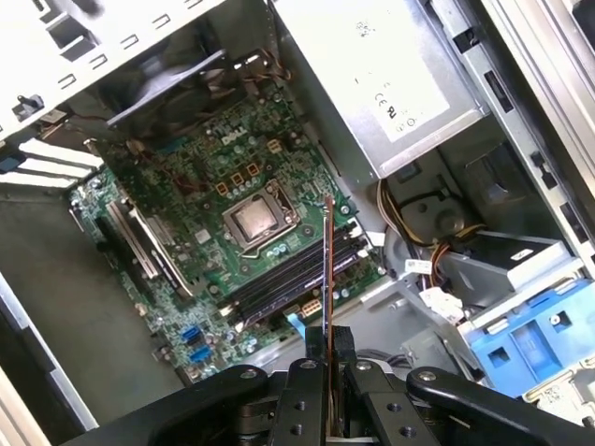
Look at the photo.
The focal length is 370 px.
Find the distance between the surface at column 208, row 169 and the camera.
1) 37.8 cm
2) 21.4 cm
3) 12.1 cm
1
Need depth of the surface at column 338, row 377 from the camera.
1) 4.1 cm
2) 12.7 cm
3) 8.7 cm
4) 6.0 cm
2
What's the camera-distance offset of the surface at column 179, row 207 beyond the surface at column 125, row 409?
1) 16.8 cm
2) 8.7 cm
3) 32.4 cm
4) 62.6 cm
2
